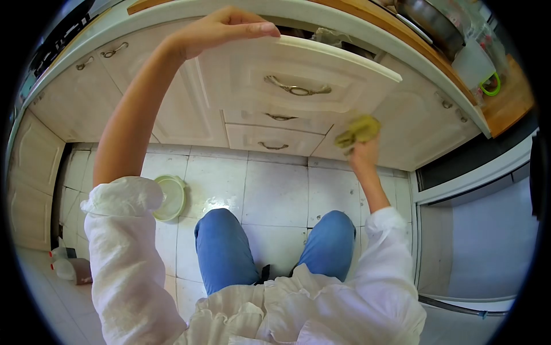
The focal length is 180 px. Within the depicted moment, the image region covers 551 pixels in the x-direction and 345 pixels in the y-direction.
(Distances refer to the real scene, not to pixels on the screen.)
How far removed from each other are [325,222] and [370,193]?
0.196m

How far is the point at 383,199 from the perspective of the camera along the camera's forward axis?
370 mm

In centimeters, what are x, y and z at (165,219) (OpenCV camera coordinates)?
(-48.7, 19.5, 65.9)

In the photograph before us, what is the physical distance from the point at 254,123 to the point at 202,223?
35.5 centimetres

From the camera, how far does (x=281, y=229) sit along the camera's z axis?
2.501 ft

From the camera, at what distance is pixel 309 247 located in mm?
522

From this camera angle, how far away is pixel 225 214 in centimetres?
48.5

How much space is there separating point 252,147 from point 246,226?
0.342 m

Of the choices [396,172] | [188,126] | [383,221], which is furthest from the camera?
[396,172]

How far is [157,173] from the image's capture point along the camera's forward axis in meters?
0.740

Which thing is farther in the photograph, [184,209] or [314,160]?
[314,160]

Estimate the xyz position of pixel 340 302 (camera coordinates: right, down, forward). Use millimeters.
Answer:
(101, 193, 204)

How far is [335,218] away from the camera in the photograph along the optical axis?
52.0cm

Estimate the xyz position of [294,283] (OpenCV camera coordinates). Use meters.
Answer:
(0.034, 0.181, 0.257)

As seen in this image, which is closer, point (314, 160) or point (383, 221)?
point (383, 221)

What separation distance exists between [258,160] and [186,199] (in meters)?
0.387

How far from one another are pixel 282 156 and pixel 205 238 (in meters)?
0.553

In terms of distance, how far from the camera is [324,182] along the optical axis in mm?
854

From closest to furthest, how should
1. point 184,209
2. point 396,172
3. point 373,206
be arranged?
point 373,206, point 184,209, point 396,172

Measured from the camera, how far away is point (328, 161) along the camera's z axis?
34.35 inches

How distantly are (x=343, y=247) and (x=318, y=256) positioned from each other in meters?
0.082

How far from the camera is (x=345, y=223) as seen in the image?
50.8 cm

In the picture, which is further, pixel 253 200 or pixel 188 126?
pixel 253 200
